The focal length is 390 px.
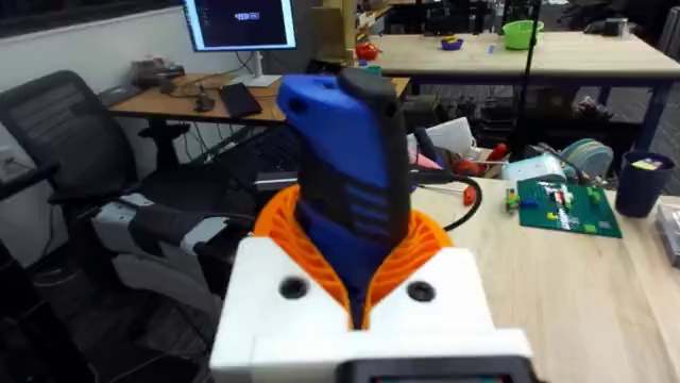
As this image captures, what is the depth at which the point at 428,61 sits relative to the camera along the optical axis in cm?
222.8

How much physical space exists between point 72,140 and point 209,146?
1541 millimetres

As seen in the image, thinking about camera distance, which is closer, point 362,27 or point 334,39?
point 334,39

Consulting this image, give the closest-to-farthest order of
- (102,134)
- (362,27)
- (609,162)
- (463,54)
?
1. (609,162)
2. (102,134)
3. (463,54)
4. (362,27)

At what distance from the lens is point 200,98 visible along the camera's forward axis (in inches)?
70.33

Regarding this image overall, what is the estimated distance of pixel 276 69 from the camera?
2.367 m

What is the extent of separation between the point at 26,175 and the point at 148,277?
2.671 feet

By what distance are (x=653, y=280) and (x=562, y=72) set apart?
5.369ft

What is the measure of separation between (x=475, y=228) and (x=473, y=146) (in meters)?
0.495

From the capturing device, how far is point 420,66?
212.8 centimetres

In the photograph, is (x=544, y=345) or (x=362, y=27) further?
(x=362, y=27)

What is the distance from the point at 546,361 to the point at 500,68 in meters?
1.824

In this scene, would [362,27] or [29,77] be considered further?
[362,27]

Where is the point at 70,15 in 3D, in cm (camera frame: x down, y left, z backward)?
(-90.4, 145.2, -205.7)

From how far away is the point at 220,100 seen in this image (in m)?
1.845

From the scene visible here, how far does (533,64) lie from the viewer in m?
2.025

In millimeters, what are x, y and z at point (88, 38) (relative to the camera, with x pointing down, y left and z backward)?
(-801, 1394, -2112)

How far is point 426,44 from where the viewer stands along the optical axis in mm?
2614

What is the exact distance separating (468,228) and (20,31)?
2.262m

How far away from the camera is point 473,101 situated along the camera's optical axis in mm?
2961

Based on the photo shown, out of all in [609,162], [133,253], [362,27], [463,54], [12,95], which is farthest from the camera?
[362,27]

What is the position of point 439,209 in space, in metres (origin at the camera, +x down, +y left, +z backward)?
(0.046, -0.190, -0.779)

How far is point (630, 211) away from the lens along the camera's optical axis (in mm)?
706
